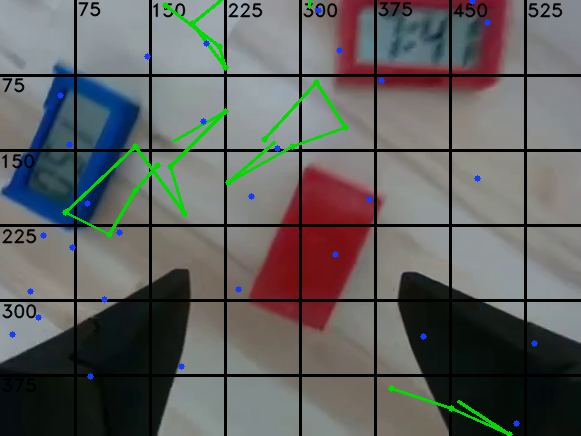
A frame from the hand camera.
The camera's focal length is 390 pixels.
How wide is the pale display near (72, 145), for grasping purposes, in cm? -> Approx. 1.9 cm
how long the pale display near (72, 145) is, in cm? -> Approx. 4.4 cm
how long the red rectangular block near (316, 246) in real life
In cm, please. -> Approx. 6.3 cm
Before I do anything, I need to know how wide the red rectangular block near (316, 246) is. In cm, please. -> Approx. 3.4 cm
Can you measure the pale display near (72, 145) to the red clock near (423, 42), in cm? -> Approx. 14.8 cm
